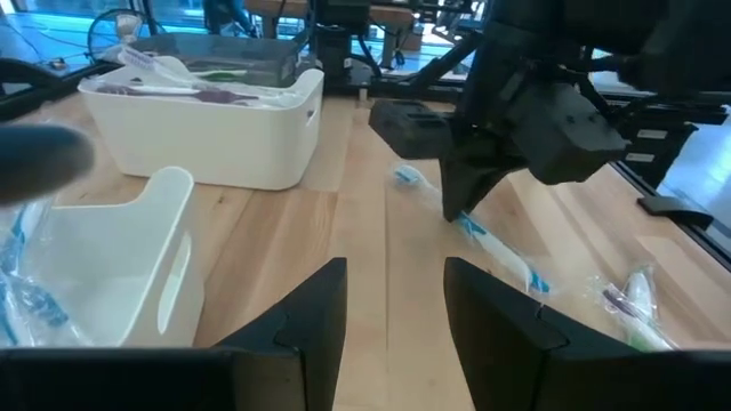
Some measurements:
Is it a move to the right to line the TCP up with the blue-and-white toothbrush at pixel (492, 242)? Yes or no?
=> yes
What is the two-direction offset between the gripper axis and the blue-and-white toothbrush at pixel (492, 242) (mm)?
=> 92 mm right, 74 mm down
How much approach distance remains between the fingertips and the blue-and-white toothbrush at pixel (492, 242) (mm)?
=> approximately 180 mm
